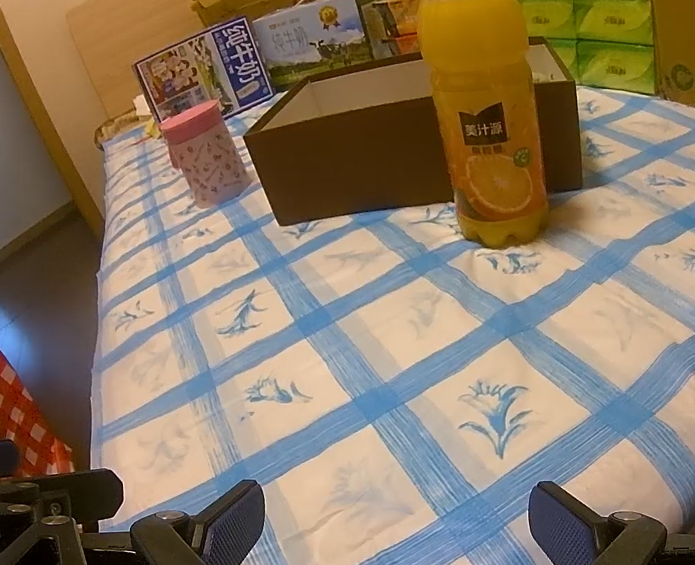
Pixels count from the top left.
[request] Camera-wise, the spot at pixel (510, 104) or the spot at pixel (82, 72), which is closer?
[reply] The spot at pixel (510, 104)
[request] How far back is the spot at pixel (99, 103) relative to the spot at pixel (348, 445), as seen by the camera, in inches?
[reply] About 55.8 inches
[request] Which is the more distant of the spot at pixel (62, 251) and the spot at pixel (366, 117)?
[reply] The spot at pixel (62, 251)
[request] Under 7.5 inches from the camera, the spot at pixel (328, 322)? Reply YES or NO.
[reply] NO
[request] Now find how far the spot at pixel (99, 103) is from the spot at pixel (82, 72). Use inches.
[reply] About 5.8 inches
